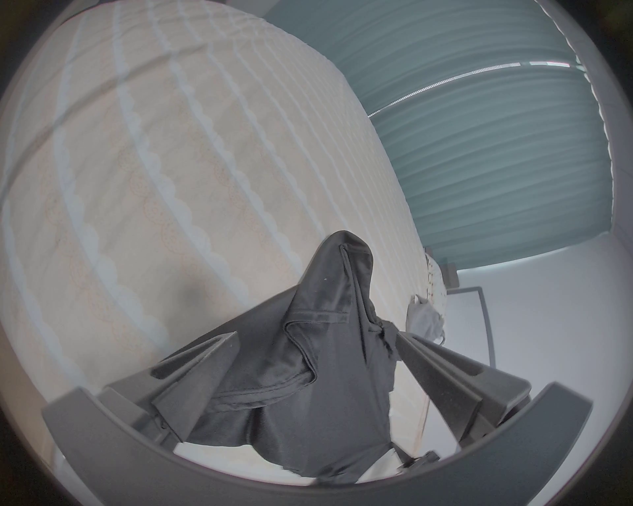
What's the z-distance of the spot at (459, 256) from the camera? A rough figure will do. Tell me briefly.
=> The depth of the spot at (459, 256) is 57 in.
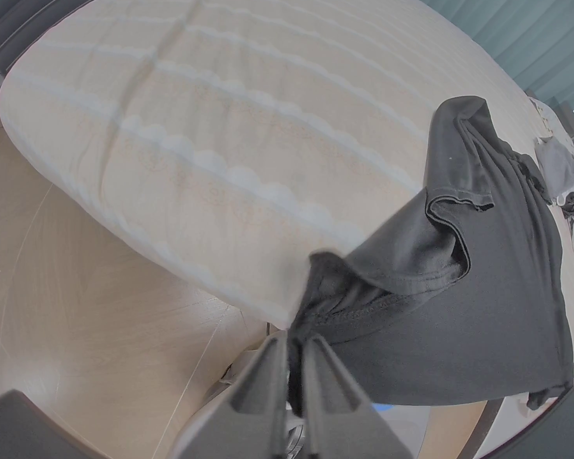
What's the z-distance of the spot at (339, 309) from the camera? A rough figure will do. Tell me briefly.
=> The depth of the spot at (339, 309) is 4 in.
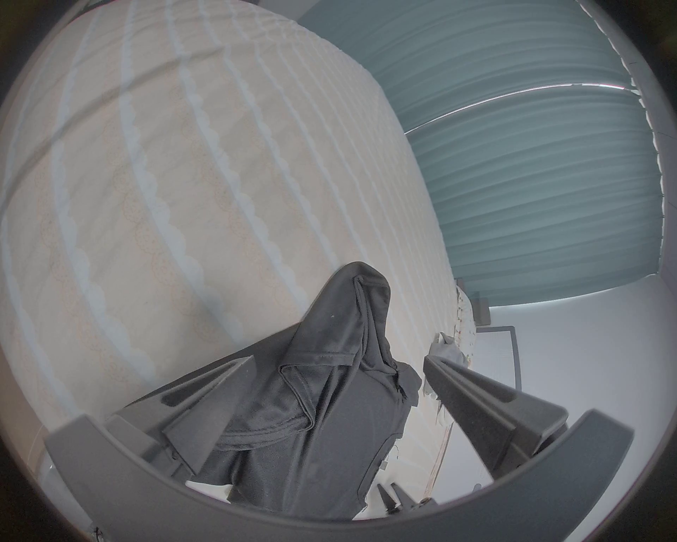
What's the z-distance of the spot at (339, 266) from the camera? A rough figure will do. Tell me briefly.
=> The depth of the spot at (339, 266) is 10 in.
